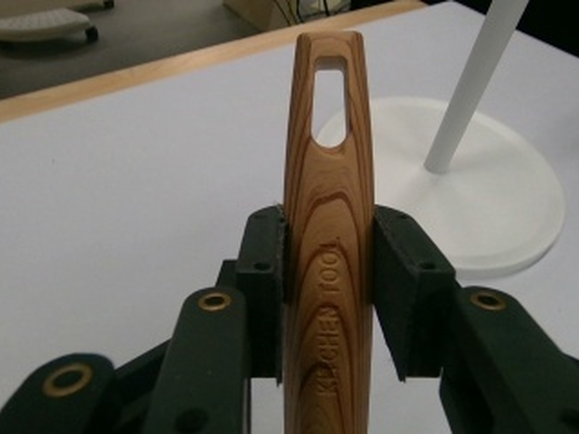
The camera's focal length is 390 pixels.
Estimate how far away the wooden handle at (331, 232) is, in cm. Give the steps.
Actual size ≈ 2.0 cm
Endpoints: (288, 232), (371, 232)
Size in the image = 371 - 288 = 83 px
Distance from the camera = focal length · actual size / size in the image = 390 · 2.0 / 83 = 9.4 cm
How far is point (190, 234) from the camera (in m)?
0.282
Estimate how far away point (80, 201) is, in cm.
29.8
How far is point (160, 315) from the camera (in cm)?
23.9
